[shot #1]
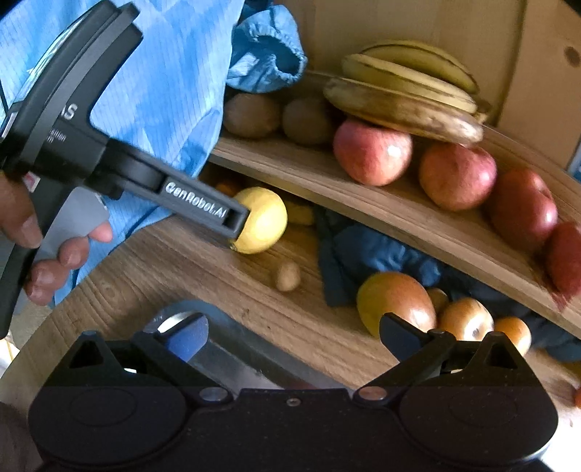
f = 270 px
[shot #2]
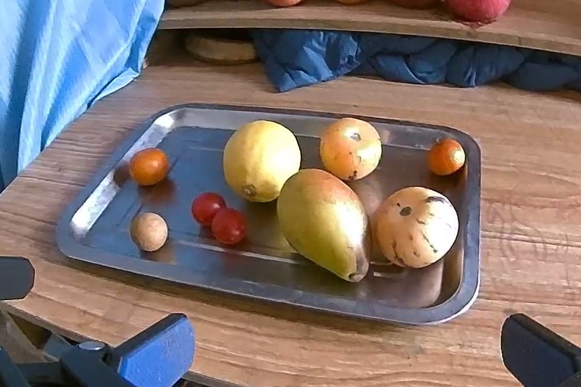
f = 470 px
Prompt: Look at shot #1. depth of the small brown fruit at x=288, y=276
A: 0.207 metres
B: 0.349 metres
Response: A

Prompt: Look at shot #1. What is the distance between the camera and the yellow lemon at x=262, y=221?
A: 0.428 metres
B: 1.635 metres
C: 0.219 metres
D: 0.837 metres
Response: C

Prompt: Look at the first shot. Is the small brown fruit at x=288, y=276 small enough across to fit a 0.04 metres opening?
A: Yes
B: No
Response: A

